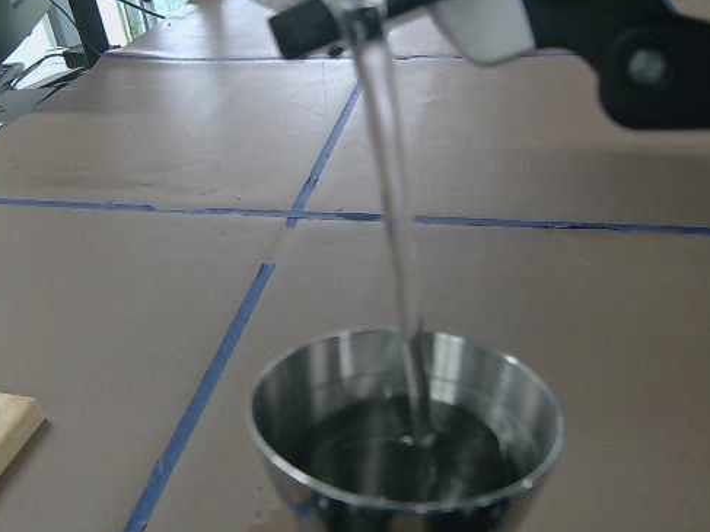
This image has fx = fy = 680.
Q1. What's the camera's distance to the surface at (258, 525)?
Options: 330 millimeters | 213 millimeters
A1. 330 millimeters

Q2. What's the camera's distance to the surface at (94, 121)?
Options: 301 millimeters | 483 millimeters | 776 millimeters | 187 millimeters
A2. 776 millimeters

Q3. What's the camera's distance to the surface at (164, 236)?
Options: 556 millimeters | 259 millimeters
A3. 556 millimeters

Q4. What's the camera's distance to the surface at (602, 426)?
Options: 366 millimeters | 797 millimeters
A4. 366 millimeters

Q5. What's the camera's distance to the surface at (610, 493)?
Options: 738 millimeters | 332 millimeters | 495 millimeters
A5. 332 millimeters

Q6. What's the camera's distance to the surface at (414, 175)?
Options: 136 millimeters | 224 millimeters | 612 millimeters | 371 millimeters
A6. 612 millimeters

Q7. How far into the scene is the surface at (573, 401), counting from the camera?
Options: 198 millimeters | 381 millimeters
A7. 381 millimeters

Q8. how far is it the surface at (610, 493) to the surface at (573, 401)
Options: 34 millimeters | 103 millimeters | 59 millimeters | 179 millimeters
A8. 59 millimeters

